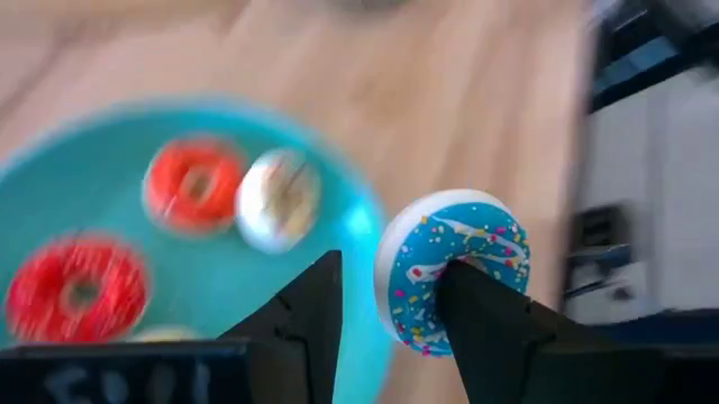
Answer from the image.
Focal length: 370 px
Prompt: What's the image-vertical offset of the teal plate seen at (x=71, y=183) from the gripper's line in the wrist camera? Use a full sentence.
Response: The vertical component of the teal plate's offset from the gripper axis, in the wrist image, is 9 mm up.

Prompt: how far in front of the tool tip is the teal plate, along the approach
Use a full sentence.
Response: Ignoring sideways offset, the teal plate is ahead of the fingertips along the gripper's axis by 60 mm.

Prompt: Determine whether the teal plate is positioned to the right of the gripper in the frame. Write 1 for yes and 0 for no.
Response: 0

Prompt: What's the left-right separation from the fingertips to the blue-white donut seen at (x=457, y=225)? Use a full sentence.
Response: To line the gripper up with the blue-white donut, it needs to move 14 mm right.

